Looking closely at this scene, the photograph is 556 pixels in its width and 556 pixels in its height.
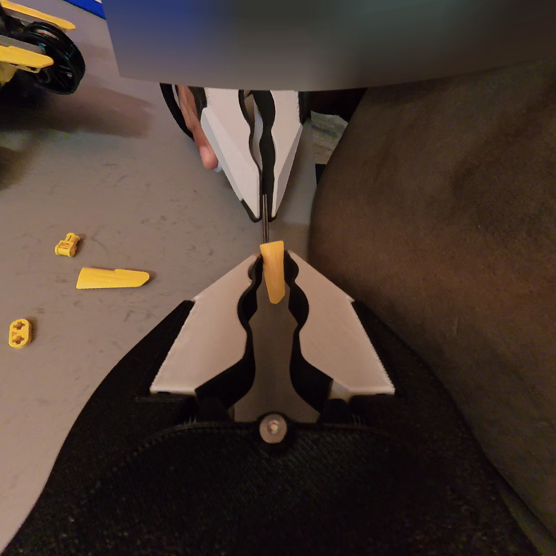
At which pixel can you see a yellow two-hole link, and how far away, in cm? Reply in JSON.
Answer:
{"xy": [20, 333], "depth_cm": 12.8}

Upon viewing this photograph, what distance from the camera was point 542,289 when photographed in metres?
0.099

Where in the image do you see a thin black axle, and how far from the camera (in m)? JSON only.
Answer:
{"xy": [264, 218], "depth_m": 0.149}

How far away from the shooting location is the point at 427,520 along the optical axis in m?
0.040

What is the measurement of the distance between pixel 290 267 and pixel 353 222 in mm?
96

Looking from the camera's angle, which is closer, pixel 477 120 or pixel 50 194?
pixel 477 120

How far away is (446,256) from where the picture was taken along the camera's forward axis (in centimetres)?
13.0

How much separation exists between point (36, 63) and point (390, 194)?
228 millimetres

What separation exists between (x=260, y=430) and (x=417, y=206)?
16.0 centimetres

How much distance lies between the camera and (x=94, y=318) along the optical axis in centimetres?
14.6

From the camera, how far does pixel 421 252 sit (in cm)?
14.2

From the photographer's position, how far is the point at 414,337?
133mm

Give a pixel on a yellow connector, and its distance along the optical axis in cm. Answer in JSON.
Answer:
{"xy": [67, 241], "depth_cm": 15.6}

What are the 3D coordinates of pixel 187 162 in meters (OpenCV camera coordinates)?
(-0.088, -0.113, 0.233)

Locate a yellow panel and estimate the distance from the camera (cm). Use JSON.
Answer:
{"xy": [112, 278], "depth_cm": 15.3}

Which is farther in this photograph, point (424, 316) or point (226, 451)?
point (424, 316)

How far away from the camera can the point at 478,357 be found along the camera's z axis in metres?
0.111

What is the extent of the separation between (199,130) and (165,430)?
19.0cm

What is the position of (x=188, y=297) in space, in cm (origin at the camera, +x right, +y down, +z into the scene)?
(-6.4, 1.3, 17.0)

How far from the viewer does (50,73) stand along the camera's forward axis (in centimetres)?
14.7

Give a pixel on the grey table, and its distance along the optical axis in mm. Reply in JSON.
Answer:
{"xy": [122, 189], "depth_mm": 195}
